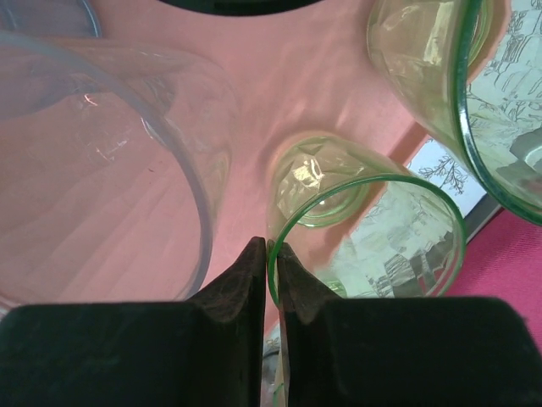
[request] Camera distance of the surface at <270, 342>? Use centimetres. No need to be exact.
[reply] Close to 30 centimetres.
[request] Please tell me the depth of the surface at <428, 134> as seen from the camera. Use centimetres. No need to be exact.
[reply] Maybe 20 centimetres.
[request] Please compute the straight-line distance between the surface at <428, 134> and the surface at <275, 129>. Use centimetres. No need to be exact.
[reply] Somewhere around 9 centimetres.
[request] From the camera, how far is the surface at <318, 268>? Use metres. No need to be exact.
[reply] 0.25 metres, roughly.
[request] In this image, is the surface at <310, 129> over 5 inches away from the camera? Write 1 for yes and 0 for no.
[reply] 1
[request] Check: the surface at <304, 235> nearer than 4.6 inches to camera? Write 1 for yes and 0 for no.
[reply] 0
